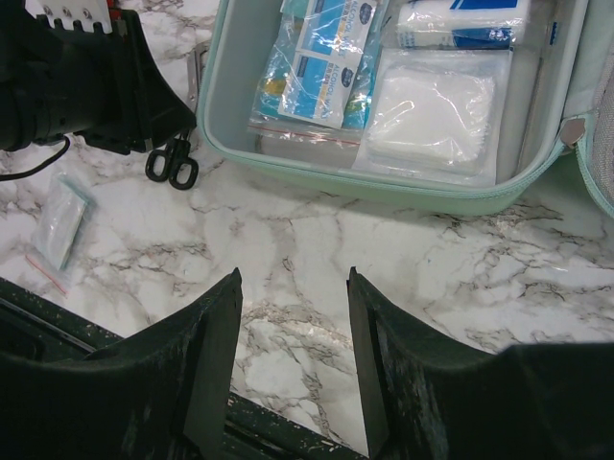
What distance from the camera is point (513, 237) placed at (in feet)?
0.851

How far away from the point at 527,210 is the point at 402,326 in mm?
213

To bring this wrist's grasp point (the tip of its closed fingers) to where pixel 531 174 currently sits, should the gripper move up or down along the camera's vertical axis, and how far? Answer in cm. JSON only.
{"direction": "up", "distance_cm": 4.8}

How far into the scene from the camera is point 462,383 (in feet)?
0.146

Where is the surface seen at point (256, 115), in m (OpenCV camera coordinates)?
(-0.043, -0.095, 0.307)

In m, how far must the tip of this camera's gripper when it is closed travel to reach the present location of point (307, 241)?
0.168

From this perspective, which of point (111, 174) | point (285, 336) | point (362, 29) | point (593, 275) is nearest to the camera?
point (593, 275)

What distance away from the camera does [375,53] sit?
28.9 centimetres

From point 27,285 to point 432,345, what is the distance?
20.51 inches

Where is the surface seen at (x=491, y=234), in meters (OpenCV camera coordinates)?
(0.129, 0.002, 0.265)

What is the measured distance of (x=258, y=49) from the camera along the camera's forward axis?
30.3 centimetres

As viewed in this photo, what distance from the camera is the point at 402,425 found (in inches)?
2.58

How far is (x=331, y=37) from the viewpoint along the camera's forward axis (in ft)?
0.934

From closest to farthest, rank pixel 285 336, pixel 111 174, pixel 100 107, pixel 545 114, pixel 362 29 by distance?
pixel 545 114 < pixel 100 107 < pixel 362 29 < pixel 285 336 < pixel 111 174

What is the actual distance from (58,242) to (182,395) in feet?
1.396

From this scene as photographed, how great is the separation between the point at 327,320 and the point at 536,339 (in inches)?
5.83

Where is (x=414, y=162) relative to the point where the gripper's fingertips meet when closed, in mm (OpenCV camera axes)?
(81, -69, 119)

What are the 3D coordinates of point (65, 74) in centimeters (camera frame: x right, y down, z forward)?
(-15.3, -9.9, 23.4)

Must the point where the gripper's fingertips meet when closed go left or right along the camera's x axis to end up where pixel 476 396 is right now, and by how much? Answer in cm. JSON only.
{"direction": "right", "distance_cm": 2.5}

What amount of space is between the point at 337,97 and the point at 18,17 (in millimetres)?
193

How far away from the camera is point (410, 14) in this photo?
0.860 ft

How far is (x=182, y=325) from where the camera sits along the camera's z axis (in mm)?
94

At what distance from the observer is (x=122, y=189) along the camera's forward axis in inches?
15.79

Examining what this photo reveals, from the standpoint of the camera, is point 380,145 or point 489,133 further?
point 380,145

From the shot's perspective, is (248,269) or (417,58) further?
(248,269)

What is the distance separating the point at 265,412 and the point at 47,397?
30.6cm

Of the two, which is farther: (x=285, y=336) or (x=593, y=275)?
(x=285, y=336)
